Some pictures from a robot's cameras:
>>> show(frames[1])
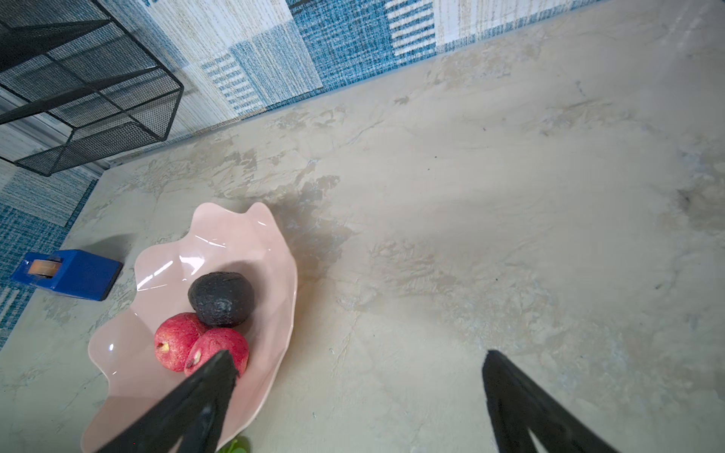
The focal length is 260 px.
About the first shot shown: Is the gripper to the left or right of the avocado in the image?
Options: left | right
right
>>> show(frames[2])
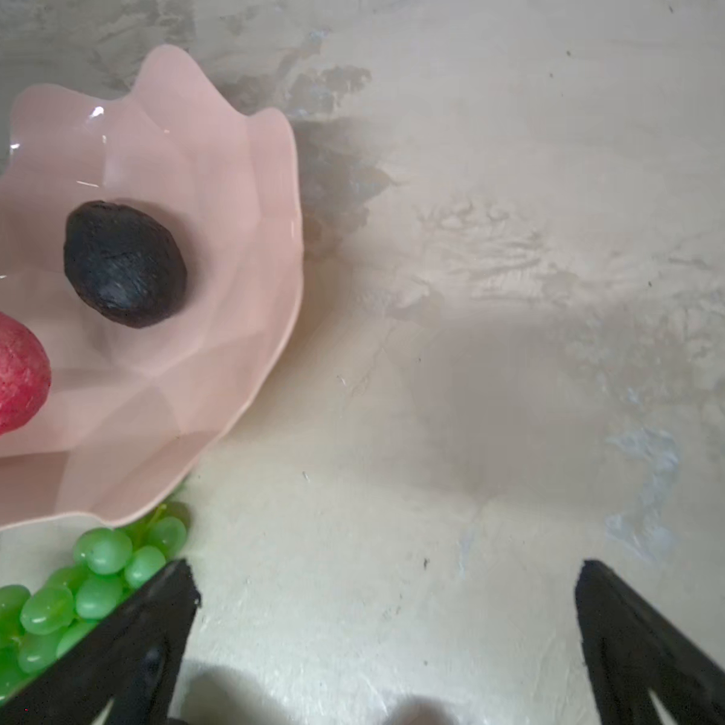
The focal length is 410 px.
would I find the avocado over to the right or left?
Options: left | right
left
